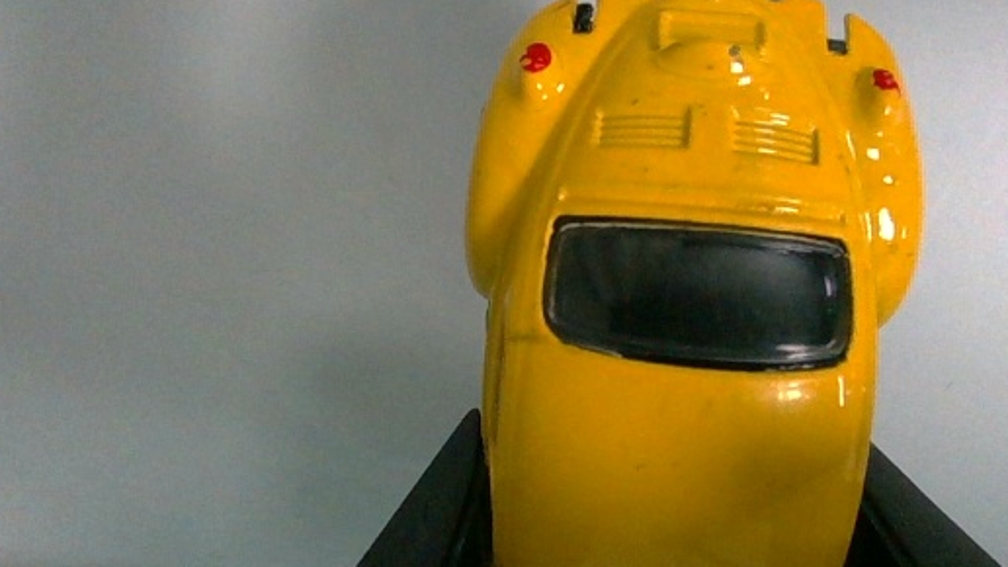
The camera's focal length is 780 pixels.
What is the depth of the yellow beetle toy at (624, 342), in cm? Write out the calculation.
Physical span: about 3.6 cm
Opposite edges: (489, 342), (876, 342)
Apparent span = 876 - 489 = 387 px
Depth = focal length * physical span / apparent span = 780 * 3.6 / 387 = 7.3 cm
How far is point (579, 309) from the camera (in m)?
0.070
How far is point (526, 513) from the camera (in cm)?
7.3
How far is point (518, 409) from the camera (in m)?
0.071
